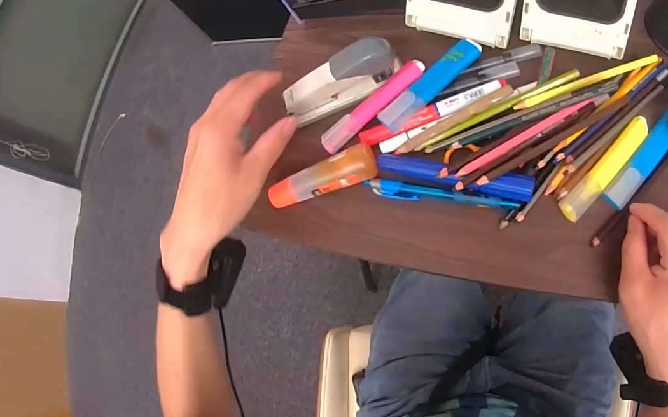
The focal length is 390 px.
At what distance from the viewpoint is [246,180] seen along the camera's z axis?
1.002ft

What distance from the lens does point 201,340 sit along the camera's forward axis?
0.320m

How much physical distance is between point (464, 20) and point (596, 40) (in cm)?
12.8

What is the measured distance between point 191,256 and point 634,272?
0.344 metres

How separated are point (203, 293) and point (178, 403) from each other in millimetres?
115

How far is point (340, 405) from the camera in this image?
62.9 cm

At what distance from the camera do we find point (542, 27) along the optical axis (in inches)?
11.54

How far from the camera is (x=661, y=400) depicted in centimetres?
21.3

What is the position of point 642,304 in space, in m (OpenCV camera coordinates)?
(0.224, 0.079, 0.220)

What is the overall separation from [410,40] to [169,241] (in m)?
0.289

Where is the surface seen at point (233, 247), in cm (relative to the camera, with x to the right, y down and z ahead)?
(-9.3, 3.5, 34.9)

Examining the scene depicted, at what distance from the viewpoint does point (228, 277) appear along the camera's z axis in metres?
0.359

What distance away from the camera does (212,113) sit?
0.295 m

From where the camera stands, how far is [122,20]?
179.3cm

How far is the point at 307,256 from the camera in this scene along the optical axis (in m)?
1.202

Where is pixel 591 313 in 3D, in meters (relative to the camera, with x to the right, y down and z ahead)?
(0.339, 0.152, 0.433)
